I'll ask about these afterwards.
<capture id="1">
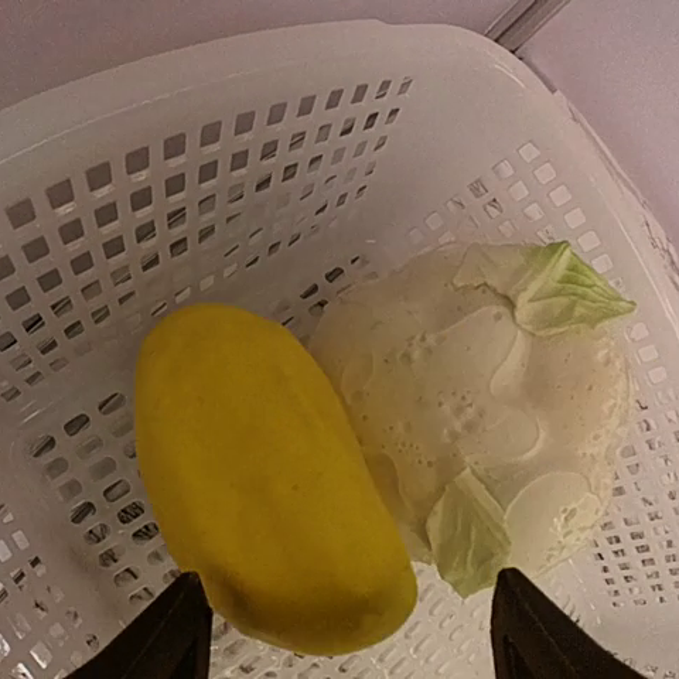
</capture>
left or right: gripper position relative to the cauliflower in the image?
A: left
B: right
A
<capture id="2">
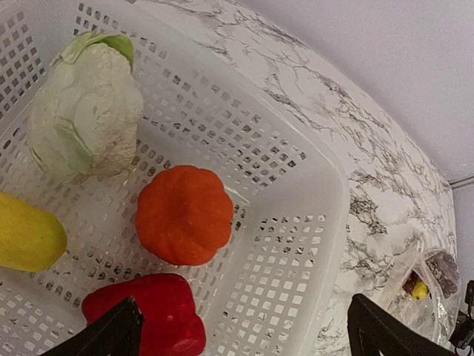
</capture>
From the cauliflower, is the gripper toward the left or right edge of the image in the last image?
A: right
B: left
A
